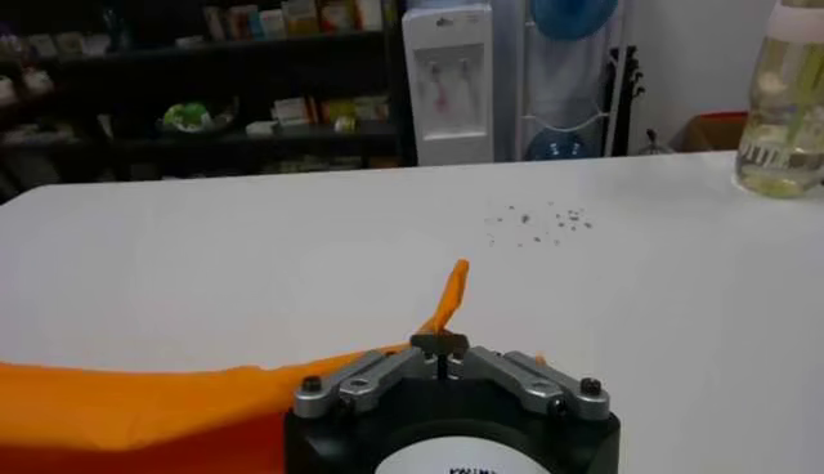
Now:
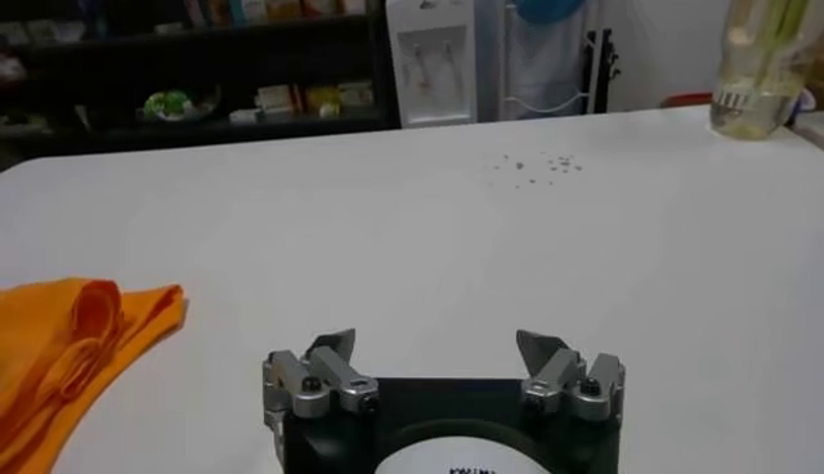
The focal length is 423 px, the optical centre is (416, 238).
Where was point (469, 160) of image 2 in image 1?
[472, 208]
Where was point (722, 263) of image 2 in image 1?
[744, 359]
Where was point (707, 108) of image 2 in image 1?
[733, 158]
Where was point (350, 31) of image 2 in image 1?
[366, 47]
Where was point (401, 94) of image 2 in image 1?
[416, 111]
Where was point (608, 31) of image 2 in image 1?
[632, 48]
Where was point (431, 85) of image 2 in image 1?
[447, 102]
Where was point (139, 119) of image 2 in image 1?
[159, 129]
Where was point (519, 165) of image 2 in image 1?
[525, 218]
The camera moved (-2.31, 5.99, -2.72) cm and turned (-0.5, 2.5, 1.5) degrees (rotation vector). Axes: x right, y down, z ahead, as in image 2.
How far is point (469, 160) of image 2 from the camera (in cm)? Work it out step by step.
Same point in image 1: (472, 208)
Lens distortion: small
With the camera's turn undone = (472, 208) rotated by (0.5, -2.5, -1.5) degrees = (453, 203)
Shift in y = 203 - 160 = 43 px
Pixels from centre = 203 - 238 = -35 px
Depth = (focal length · move down - pixels from centre · move ahead) / shift = (423 · 5.99 - (-35) · (-2.72)) / 43 = (2533.77 - 95.2) / 43 = 2438.57 / 43 = 56.7 cm
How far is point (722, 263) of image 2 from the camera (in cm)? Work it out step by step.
Same point in image 1: (744, 359)
Lens distortion: small
With the camera's turn undone = (744, 359) rotated by (0.5, -2.5, -1.5) degrees = (718, 343)
Shift in y = 343 - 263 = 80 px
Pixels from centre = 343 - 238 = 105 px
Depth = (focal length · move down - pixels from centre · move ahead) / shift = (423 · 5.99 - 105 · (-2.72)) / 80 = (2533.77 - (-285.6)) / 80 = 2819.37 / 80 = 35.2 cm
